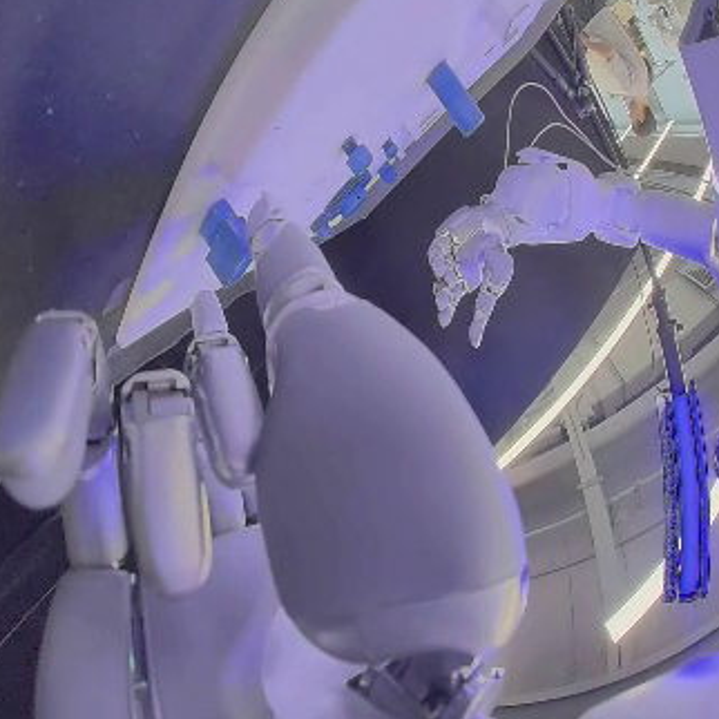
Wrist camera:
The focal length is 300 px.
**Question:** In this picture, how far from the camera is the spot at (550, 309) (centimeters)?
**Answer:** I'd say 125.0 centimeters.

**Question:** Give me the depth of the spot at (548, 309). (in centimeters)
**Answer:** About 125.1 centimeters.

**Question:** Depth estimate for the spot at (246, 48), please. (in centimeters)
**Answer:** 5.9 centimeters.

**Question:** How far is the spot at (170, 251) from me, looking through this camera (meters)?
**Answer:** Approximately 0.111 meters.

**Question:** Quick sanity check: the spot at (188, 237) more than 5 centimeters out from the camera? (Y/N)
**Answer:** Y

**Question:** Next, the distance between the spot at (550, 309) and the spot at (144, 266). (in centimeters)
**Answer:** approx 150.6 centimeters

